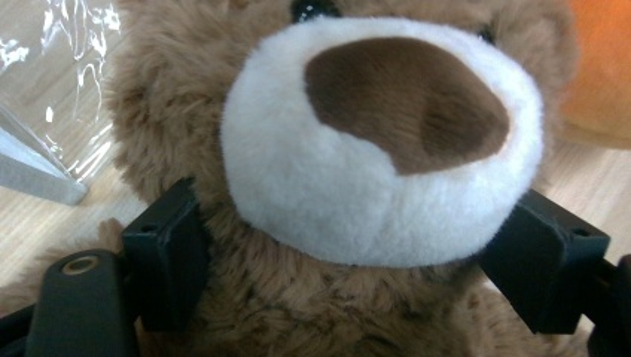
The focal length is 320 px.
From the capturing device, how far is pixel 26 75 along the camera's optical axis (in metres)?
0.168

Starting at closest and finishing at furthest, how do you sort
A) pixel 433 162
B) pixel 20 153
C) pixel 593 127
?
1. pixel 433 162
2. pixel 593 127
3. pixel 20 153

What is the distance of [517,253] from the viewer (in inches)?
2.97

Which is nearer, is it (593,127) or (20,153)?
(593,127)

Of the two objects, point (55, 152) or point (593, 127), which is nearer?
point (593, 127)

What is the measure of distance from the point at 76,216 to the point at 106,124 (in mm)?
48

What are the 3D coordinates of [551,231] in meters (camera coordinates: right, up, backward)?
(0.049, -0.011, -0.067)

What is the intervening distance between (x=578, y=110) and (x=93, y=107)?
0.707 ft

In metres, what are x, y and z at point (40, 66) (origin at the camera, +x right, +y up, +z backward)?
(-0.145, 0.060, -0.169)

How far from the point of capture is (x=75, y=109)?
0.544ft

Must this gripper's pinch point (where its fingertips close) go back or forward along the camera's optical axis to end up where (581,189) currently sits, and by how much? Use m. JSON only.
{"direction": "forward", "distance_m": 0.050}

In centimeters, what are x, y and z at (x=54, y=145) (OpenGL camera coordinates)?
(-13.3, 1.7, -16.3)

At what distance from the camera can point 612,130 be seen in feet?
0.367

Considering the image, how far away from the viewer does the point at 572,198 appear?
0.160 m

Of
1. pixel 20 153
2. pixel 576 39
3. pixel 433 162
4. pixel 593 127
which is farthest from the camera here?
pixel 20 153

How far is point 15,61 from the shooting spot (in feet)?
0.553

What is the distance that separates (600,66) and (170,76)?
0.402 feet

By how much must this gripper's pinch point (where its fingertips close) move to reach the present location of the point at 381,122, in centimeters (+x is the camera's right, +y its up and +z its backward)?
(0.4, 1.4, 4.5)

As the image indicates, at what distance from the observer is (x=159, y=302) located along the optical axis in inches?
2.68

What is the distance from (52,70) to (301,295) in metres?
0.182

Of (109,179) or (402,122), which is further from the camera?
(109,179)

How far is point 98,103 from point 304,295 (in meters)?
0.155

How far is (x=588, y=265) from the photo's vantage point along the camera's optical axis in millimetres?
65

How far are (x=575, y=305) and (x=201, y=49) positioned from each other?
10.7 cm

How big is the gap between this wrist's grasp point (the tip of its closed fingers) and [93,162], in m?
0.132

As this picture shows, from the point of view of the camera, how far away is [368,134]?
6.6 centimetres

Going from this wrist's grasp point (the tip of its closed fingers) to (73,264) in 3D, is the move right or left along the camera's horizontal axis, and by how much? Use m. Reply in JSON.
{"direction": "left", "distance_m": 0.057}
